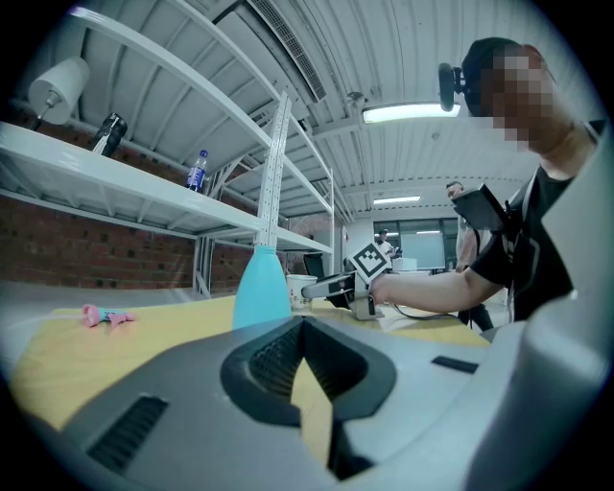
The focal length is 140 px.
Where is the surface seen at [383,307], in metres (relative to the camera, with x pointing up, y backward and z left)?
(-0.179, -0.370, -0.221)

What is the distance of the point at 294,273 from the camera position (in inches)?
78.90

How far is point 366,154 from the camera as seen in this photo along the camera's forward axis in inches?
91.47

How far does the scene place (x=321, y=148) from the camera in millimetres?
2255

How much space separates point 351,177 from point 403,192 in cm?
168.2

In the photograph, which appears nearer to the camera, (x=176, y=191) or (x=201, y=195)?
(x=176, y=191)

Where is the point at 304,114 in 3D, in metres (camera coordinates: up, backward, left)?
(1.504, -1.328, 0.021)

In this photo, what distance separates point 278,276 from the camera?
0.599ft

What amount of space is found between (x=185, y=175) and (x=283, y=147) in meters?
0.693

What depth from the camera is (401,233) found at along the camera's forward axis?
461.0cm

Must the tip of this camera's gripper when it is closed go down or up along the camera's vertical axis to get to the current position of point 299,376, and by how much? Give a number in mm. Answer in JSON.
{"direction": "down", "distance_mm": 86}

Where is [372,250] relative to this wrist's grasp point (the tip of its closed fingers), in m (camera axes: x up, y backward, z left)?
(0.043, -0.161, -0.123)

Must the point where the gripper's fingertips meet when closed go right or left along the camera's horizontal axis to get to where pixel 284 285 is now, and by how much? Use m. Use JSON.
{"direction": "left", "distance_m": 0.037}

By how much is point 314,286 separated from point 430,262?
5.658 m

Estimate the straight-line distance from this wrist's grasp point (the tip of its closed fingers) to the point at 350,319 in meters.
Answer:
0.232

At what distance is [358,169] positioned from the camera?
108.98 inches

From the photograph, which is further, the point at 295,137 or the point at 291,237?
the point at 295,137

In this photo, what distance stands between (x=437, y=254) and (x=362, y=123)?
4.954 meters

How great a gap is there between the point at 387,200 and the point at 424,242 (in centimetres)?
248.6

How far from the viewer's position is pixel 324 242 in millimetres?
2388

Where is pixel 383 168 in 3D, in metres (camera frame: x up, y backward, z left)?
(1.622, -2.623, -1.610)

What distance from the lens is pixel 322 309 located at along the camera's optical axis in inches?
14.69

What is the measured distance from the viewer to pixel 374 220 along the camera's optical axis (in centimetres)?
490.4

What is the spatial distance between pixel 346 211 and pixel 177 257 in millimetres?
4198

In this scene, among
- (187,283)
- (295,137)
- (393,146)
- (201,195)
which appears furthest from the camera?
(393,146)

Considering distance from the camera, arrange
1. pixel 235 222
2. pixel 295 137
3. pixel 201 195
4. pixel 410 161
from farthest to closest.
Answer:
pixel 410 161 → pixel 295 137 → pixel 235 222 → pixel 201 195

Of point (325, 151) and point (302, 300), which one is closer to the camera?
point (302, 300)
